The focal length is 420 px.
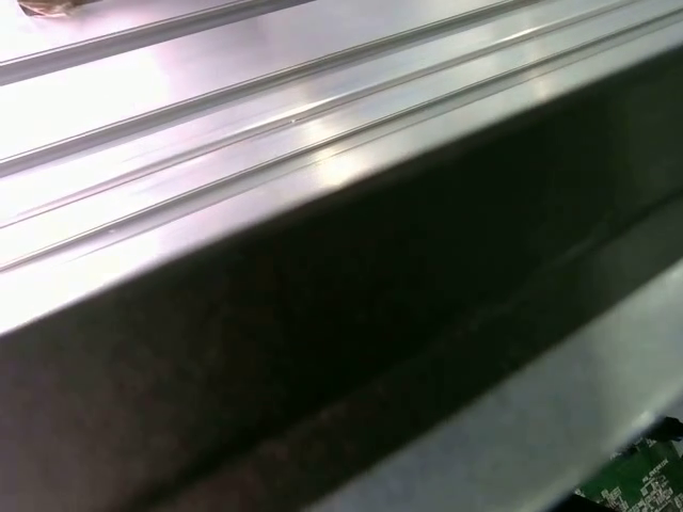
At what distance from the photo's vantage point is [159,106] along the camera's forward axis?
18.1 cm

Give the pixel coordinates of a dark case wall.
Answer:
[321, 353]

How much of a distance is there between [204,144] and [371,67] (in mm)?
90

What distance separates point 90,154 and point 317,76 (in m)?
0.106

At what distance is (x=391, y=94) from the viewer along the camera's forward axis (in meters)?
0.209

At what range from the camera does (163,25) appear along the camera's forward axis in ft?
0.609

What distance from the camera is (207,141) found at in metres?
0.185

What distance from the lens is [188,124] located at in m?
0.183

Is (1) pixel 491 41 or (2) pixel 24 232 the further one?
(1) pixel 491 41

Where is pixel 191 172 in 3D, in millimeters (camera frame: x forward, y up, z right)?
(182, 39, -64)

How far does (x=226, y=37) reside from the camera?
192 mm

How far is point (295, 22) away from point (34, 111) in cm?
11.9

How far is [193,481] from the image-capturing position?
0.105 metres

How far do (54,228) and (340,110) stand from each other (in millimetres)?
133

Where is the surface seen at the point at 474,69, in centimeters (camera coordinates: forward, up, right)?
(22.0, 10.1, 7.0)

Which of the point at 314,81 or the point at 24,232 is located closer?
the point at 24,232

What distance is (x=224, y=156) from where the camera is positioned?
18.6cm

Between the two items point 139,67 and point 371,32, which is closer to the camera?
point 139,67
